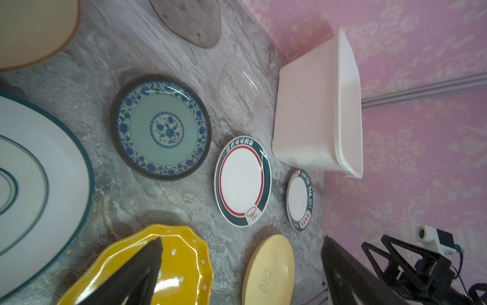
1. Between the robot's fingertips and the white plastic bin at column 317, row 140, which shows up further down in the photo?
The robot's fingertips
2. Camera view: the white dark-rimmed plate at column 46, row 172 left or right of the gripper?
Left
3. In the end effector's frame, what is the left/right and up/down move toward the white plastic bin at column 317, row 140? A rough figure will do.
18 cm to the right / 8 cm down
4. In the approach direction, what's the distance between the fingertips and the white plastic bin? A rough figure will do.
31 cm
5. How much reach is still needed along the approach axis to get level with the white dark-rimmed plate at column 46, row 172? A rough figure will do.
9 cm
